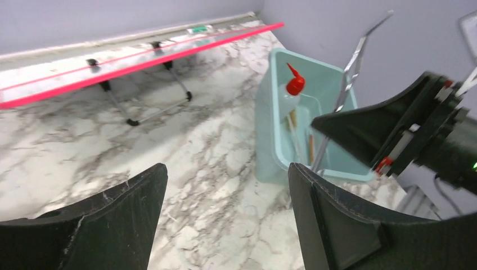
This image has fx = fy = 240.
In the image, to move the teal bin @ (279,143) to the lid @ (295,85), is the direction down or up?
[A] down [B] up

B

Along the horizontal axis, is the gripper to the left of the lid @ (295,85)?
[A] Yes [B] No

A

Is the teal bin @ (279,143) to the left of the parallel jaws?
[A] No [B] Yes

A

